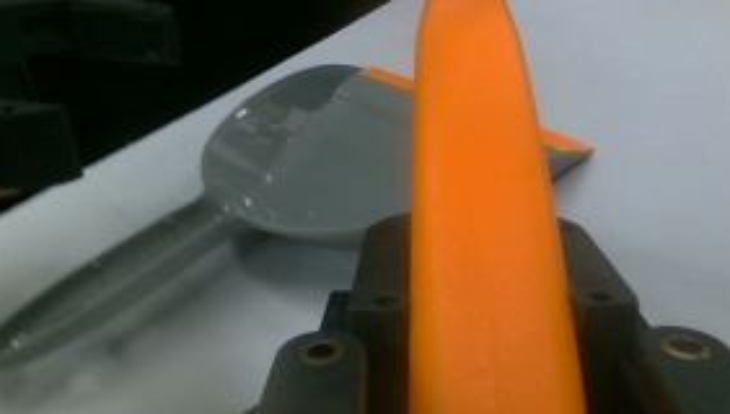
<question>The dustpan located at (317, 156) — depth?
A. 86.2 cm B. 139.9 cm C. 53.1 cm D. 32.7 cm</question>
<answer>D.</answer>
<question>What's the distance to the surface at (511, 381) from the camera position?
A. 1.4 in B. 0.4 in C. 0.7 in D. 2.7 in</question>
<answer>D.</answer>
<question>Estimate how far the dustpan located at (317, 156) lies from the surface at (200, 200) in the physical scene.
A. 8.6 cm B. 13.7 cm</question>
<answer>A.</answer>
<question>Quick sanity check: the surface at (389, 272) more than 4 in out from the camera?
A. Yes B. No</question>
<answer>B.</answer>
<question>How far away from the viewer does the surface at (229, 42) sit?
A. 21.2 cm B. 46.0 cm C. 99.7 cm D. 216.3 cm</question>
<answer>C.</answer>
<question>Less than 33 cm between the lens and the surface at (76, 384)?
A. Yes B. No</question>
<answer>A.</answer>
